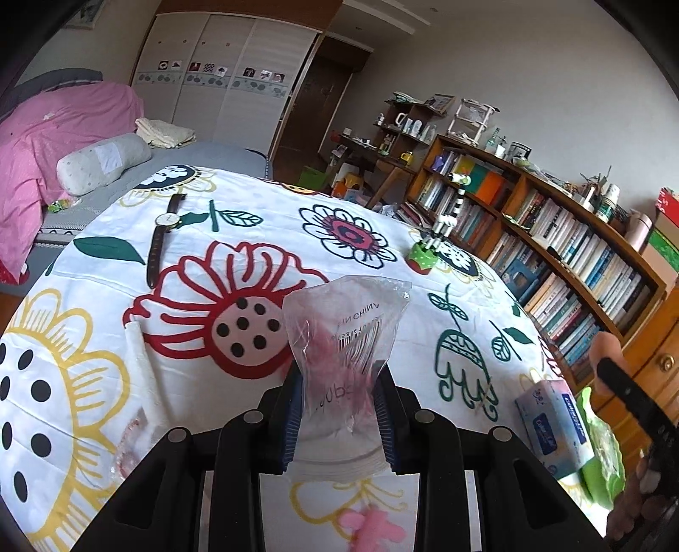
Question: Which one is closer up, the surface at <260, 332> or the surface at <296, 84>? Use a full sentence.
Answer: Comparing the surface at <260, 332> and the surface at <296, 84>, the smaller distance from the camera belongs to the surface at <260, 332>.

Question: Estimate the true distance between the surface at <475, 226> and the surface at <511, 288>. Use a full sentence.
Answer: The vector from the surface at <475, 226> to the surface at <511, 288> has a length of 41.9 cm.

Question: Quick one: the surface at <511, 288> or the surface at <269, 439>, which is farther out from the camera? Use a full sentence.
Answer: Comparing the surface at <511, 288> and the surface at <269, 439>, the more distant object is the surface at <511, 288>.

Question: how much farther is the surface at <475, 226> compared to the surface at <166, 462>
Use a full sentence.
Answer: The depth offset of the surface at <475, 226> relative to the surface at <166, 462> is 119.9 cm.

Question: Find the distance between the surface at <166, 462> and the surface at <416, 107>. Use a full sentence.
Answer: As the crow flies, the surface at <166, 462> to the surface at <416, 107> is 245.8 cm.

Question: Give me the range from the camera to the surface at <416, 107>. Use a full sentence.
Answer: Judging by eye, the surface at <416, 107> is 171.6 cm from the camera.

